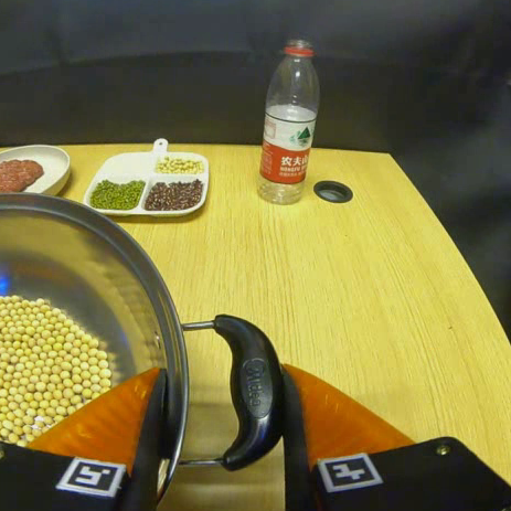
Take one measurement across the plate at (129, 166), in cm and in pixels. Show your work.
Actual span ≈ 16.2 cm
Edge pixels: (94, 176), (208, 179)
Span in the image = √((208 − 94)² + (179 − 176)²) = 114 px
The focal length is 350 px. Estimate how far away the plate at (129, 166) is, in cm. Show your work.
Distance = focal length × actual span / span in the image = 350 × 16.2 / 114 = 49.7 cm
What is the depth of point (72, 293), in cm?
21.9
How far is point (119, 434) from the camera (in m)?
0.086
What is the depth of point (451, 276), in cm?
33.4
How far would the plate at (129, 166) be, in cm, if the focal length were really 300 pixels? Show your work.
Distance = focal length × actual span / span in the image = 300 × 16.2 / 114 = 42.6 cm
